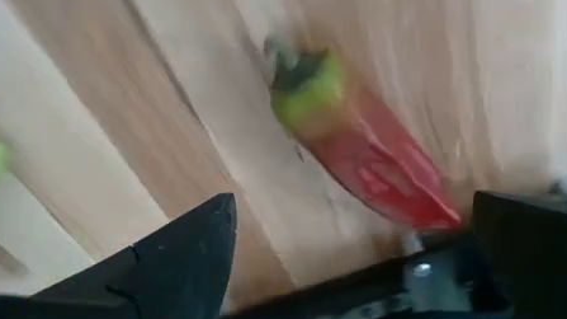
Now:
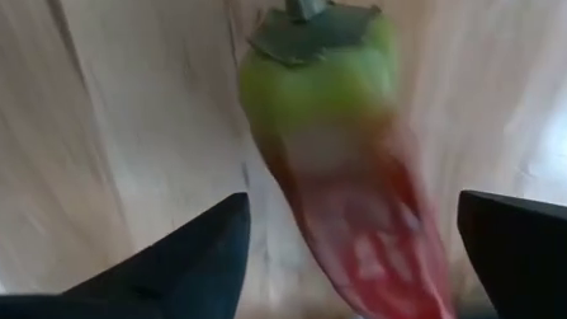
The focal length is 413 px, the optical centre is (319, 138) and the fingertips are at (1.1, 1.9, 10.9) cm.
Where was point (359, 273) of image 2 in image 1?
[373, 191]
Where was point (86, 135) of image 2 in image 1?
[212, 155]
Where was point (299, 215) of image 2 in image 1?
[329, 169]
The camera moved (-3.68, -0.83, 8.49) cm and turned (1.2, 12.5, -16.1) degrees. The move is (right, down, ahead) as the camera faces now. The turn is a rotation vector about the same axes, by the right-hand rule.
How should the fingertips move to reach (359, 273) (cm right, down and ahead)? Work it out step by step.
Same point in image 1: (373, 191)
Lens distortion: small
Without the rotation = (373, 191) rotated by (-1.2, -12.5, 16.1) degrees = (266, 200)
Shift in x = 266 - 359 = -93 px
Pixels from centre = 266 - 319 = -53 px
Depth = (focal length * move right - pixels from centre * move ahead) / shift = (413 * (-3.68) - (-53) * 8.49) / (-93) = (-1519.84 - (-449.97)) / (-93) = -1069.87 / (-93) = 11.5 cm
Right of the camera = (x - centre x) * depth / focal length = (359 - 319) * 11.5 / 413 = 1.1 cm
Down from the camera = (y - centre y) * depth / focal length = (273 - 138) * 11.5 / 413 = 3.8 cm
Offset = (right, down, depth) - fingertips = (1.1, 3.8, 11.5) - (1.1, 1.9, 10.9) = (0.0, 1.9, 0.6) cm
Between the fingers? no
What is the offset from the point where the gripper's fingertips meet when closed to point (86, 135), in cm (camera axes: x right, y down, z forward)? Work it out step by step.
Same point in image 1: (212, 155)
Lens distortion: small, but the point shifts too little to triangulate reliably
Estimated depth ~ 11.1 cm
Right of the camera = (x - centre x) * depth / focal length = (86 - 319) * 11.1 / 413 = -6.3 cm
Down from the camera = (y - centre y) * depth / focal length = (135 - 138) * 11.1 / 413 = -0.1 cm
Offset = (right, down, depth) - fingertips = (-6.3, -0.1, 11.1) - (1.1, 1.9, 10.9) = (-7.4, -2.0, 0.2) cm
Between the fingers? no
